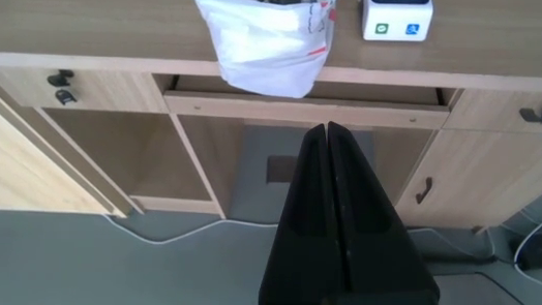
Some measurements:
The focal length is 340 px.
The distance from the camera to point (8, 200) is 104.6cm.
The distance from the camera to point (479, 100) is 52.4cm.
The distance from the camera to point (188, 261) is 106.6cm.
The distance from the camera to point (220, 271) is 104.3cm.
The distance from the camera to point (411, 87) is 59.9cm.
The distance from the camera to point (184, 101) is 62.2cm.
